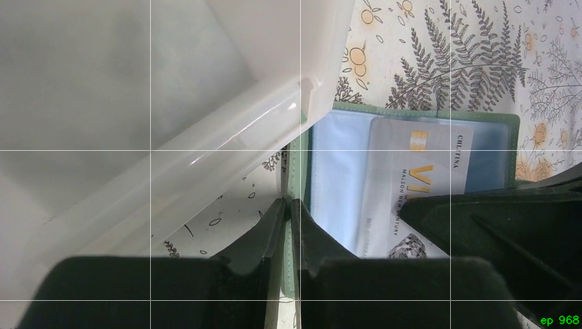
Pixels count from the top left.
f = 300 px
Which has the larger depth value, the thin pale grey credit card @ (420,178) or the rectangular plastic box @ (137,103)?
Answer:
The thin pale grey credit card
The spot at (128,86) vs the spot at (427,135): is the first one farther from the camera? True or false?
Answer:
False
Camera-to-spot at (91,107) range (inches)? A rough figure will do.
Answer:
Approximately 4 inches
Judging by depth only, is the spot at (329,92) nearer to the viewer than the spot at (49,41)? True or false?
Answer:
False
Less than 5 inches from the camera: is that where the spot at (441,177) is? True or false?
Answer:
False
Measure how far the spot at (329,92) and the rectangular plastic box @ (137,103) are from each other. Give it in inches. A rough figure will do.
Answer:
Approximately 4 inches
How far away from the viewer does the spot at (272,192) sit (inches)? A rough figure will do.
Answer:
Approximately 6 inches
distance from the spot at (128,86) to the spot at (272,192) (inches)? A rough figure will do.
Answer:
Approximately 3 inches
